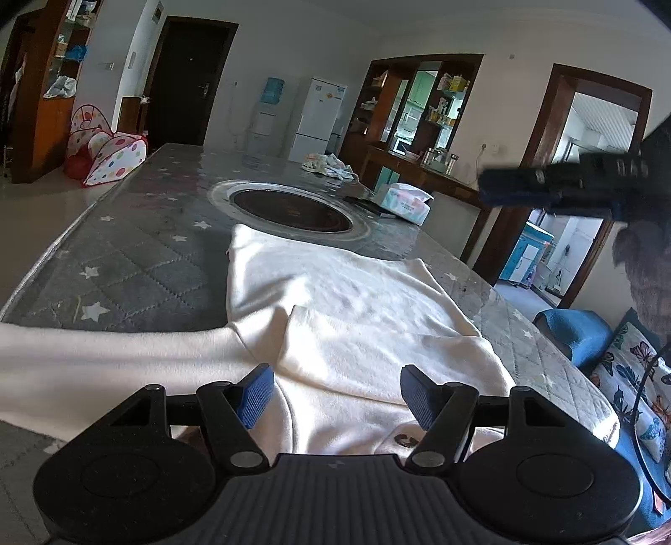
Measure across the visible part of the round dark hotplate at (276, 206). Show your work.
Actual span: about 24.0 cm
Edges: (231, 196), (352, 223)
Apparent span = sqrt((352 - 231)^2 + (223 - 196)^2) = 124 px
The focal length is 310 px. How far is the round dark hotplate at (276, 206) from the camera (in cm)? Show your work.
Distance from the camera = focal length * actual span / apparent span = 310 * 24.0 / 124 = 60.0 cm
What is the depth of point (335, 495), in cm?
5.0
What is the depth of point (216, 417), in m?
0.075
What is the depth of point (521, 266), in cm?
286.7
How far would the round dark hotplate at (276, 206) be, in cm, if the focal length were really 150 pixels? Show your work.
Distance from the camera = focal length * actual span / apparent span = 150 * 24.0 / 124 = 29.0 cm
